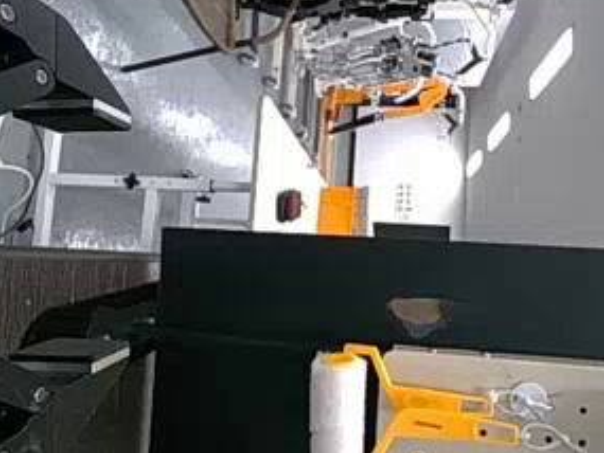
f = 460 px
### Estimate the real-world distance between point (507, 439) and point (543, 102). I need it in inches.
125.0 inches

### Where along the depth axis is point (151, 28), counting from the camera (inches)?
76.4 inches

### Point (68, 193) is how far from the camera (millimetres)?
1569 millimetres

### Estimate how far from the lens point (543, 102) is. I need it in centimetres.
303.0 centimetres

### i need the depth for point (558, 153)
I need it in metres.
2.726 metres

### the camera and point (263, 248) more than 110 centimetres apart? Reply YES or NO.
NO

